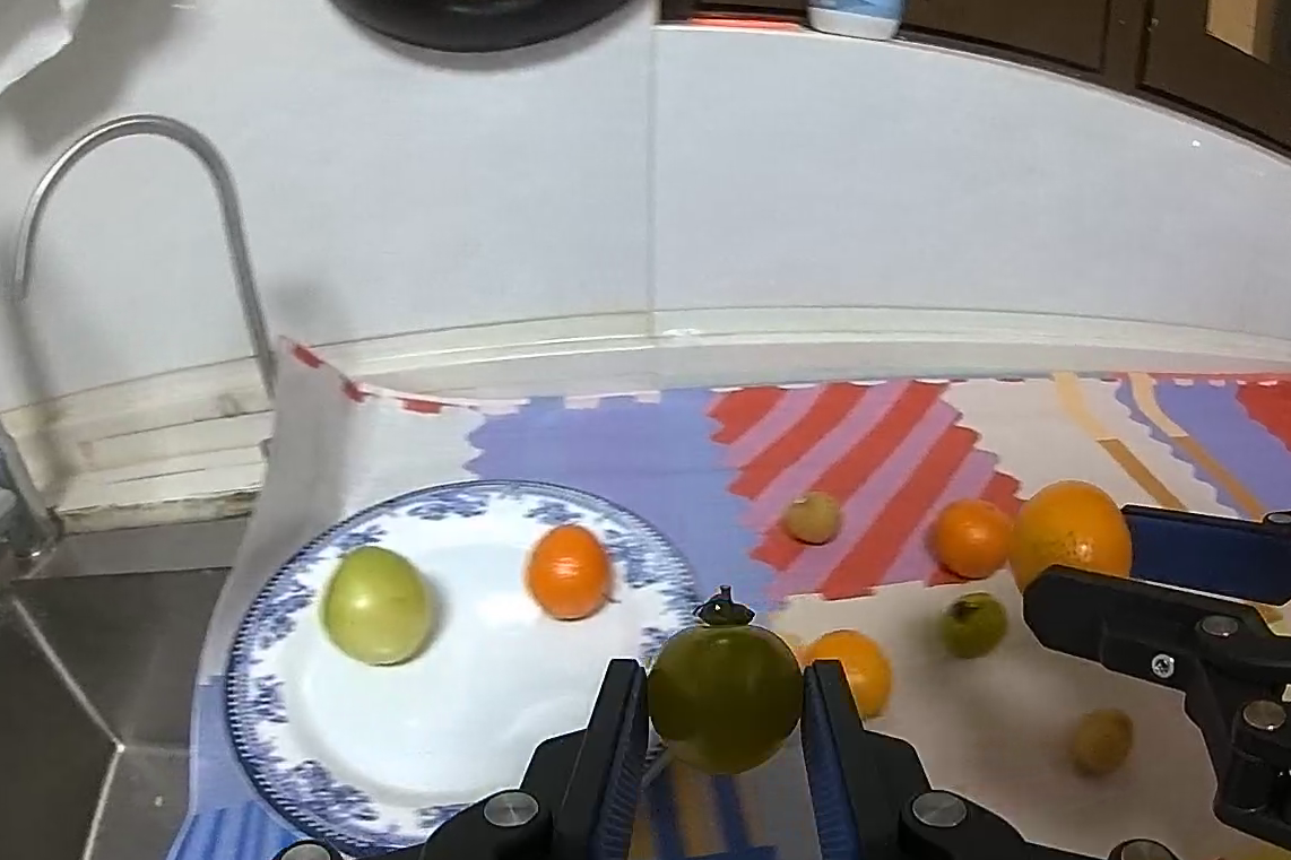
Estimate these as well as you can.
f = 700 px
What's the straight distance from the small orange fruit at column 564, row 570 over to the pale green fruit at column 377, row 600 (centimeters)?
Approx. 8.1cm

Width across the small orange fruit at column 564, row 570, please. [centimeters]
Approx. 3.9cm

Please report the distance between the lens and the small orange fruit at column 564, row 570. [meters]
Approx. 0.288m

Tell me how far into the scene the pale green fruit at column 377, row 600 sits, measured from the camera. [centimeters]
Approx. 25.5cm

